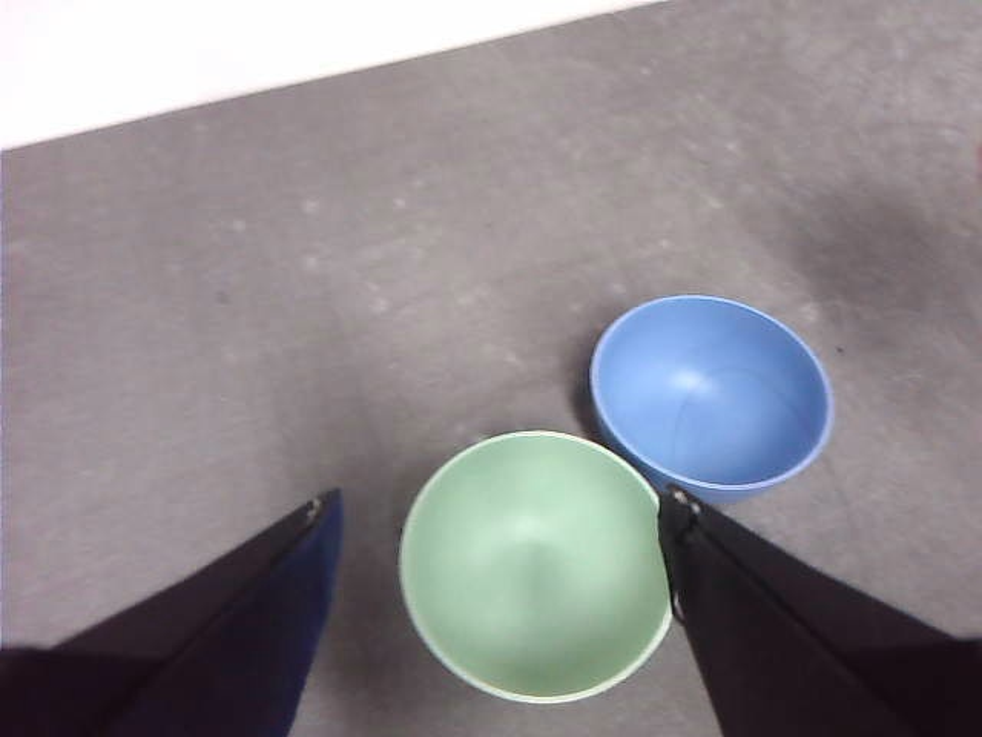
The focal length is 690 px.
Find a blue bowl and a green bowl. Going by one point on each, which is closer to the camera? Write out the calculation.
Blue bowl: pixel (714, 398), depth ≈ 50.7 cm
Green bowl: pixel (533, 576), depth ≈ 44.0 cm
Comparison: 44.0 < 50.7
Closer: green bowl
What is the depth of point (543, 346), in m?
0.559
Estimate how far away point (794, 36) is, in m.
0.830
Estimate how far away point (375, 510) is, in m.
0.476
